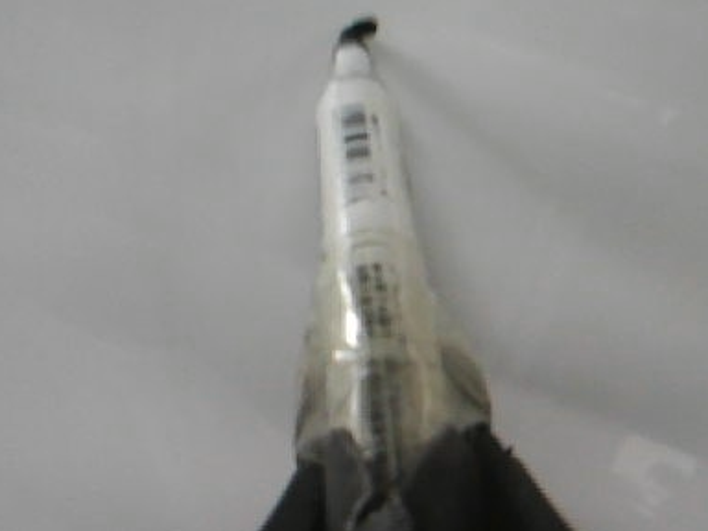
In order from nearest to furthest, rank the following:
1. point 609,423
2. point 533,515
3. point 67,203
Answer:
point 533,515 → point 609,423 → point 67,203

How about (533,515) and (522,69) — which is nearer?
(533,515)

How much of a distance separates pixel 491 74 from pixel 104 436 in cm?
16.7

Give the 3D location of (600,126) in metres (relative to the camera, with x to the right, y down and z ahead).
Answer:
(0.044, -0.025, 0.162)

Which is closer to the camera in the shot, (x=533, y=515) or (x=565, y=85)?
(x=533, y=515)

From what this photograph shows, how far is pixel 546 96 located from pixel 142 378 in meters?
0.142

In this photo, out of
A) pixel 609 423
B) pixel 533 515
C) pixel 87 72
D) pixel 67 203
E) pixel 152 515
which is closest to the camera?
pixel 533 515

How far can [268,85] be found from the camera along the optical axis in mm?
192

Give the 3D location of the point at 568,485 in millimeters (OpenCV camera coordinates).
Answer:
(47, 49, 198)

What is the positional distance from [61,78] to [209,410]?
0.300 feet

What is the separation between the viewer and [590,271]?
174 millimetres

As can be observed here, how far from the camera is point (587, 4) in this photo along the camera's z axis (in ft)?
0.509

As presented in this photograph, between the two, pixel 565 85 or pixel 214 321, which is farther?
pixel 214 321

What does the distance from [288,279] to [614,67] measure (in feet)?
0.297

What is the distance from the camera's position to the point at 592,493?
0.641ft

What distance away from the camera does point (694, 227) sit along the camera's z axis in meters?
0.161

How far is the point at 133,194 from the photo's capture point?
0.733 feet

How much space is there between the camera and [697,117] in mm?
153

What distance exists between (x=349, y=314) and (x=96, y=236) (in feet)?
0.450

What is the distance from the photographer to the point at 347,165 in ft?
0.524

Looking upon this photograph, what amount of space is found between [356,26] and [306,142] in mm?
29

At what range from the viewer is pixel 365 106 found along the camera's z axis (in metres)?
0.168

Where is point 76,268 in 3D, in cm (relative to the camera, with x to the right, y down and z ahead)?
(-7.3, 0.1, 24.6)
